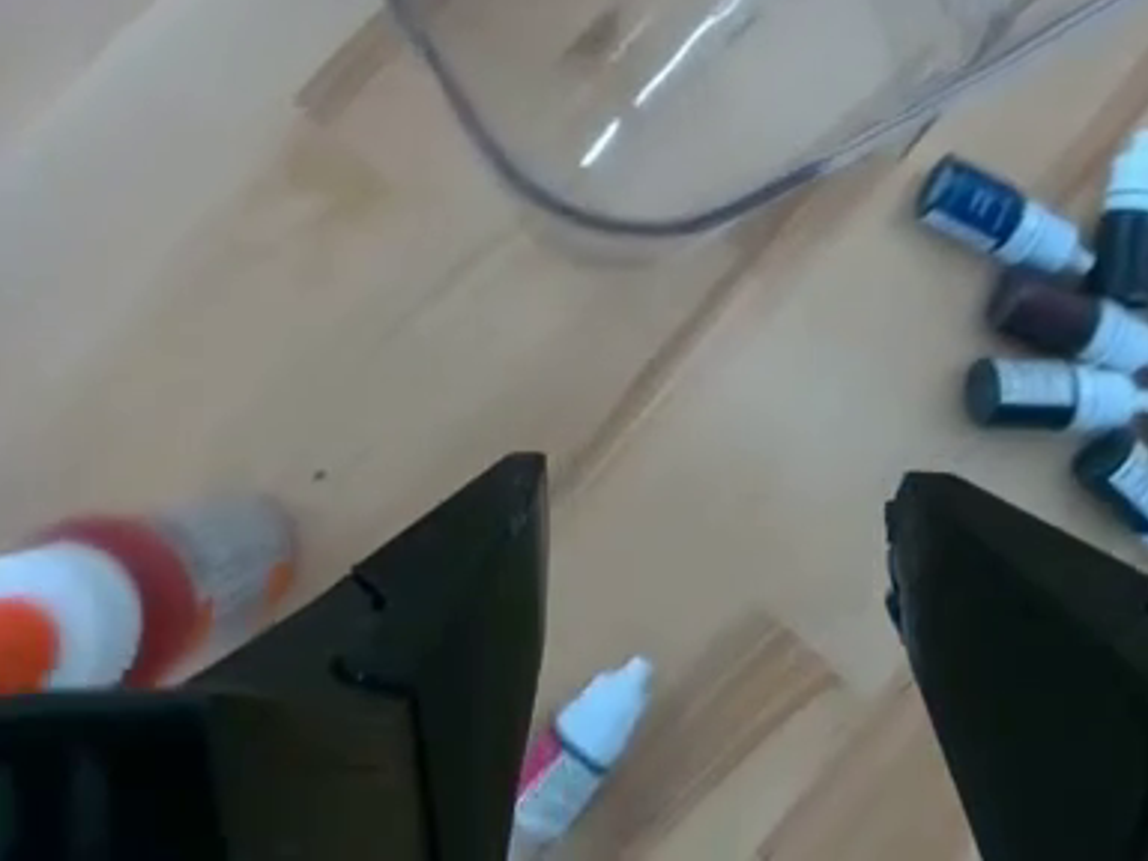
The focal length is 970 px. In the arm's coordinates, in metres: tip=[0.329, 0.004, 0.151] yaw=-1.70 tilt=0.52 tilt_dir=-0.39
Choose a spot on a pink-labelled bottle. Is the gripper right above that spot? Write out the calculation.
Pink-labelled bottle: pixel (572, 748)
Where the gripper would land: (601, 492)
Gap right in the image ~ -0.008 m
Gap up in the image ~ -0.060 m
Image right, in the arm's axes = (cos(yaw), sin(yaw)) = (cos(-1.70), sin(-1.70)) = (-0.129, -0.992)
Image up, in the arm's axes = (-sin(yaw), cos(yaw)) = (0.992, -0.129)
Move = gap right * image right + gap up * image up = -0.008 * (-0.129, -0.992) + (-0.060) * (0.992, -0.129) = (-0.058, 0.016) m
Goal = tip + move = (0.329, 0.004) + (-0.058, 0.016) = (0.271, 0.020) m
Length of the move = sqrt((-0.058)**2 + 0.016**2) = 0.060 m
Lined up (within 0.02 m)? 0.060 >= 0.02, so no
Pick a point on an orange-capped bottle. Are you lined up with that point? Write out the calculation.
Orange-capped bottle: pixel (70, 608)
Where the gripper would land: (601, 492)
Gap right in the image ~ -0.087 m
Gap up in the image ~ -0.015 m
Image right, in the arm's axes = (cos(yaw), sin(yaw)) = (cos(-1.70), sin(-1.70)) = (-0.129, -0.992)
Image up, in the arm's axes = (-sin(yaw), cos(yaw)) = (0.992, -0.129)
Move = gap right * image right + gap up * image up = -0.087 * (-0.129, -0.992) + (-0.015) * (0.992, -0.129) = (-0.004, 0.088) m
Goal = tip + move = (0.329, 0.004) + (-0.004, 0.088) = (0.325, 0.092) m
Length of the move = sqrt((-0.004)**2 + 0.088**2) = 0.088 m
Lined up (within 0.02 m)? 0.088 >= 0.02, so no
